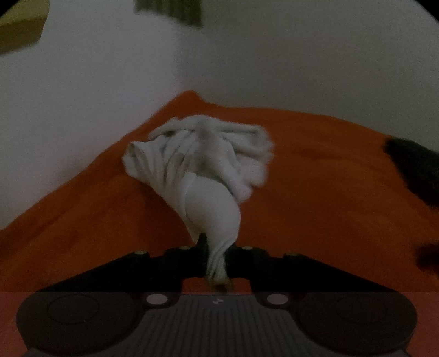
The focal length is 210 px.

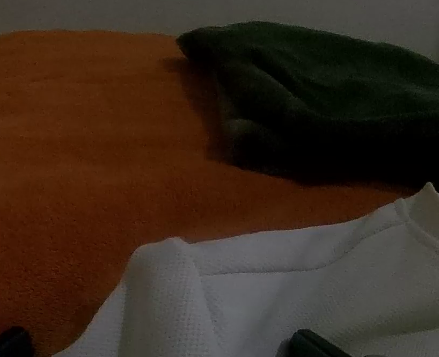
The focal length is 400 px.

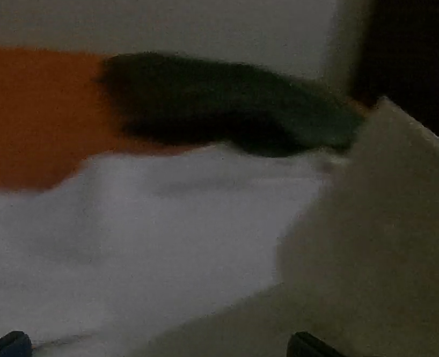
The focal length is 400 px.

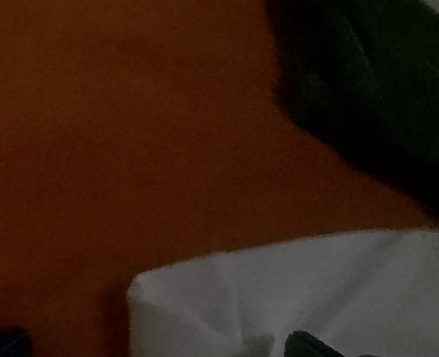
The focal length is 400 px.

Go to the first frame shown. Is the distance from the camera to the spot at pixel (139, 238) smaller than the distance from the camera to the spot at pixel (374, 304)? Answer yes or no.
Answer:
no
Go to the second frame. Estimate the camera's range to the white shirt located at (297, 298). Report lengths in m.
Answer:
0.155m
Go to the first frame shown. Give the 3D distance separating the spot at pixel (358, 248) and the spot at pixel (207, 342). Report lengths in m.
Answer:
0.293m
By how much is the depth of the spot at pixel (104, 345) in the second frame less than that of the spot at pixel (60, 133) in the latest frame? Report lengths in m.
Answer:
0.061m
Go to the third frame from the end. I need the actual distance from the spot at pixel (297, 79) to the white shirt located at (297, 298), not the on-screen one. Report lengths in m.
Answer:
0.184m
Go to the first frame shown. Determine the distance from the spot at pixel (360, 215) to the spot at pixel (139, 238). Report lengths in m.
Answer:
0.350m
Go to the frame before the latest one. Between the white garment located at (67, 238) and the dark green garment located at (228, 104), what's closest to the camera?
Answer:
the white garment
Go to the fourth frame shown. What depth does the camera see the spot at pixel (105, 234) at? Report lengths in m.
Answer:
0.159m
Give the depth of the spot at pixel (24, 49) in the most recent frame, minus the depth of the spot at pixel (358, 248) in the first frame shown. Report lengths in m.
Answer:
-0.054m
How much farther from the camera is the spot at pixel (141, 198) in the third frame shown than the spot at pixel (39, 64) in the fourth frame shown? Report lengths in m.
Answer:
0.186m
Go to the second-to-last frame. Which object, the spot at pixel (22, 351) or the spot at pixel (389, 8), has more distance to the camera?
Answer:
the spot at pixel (389, 8)
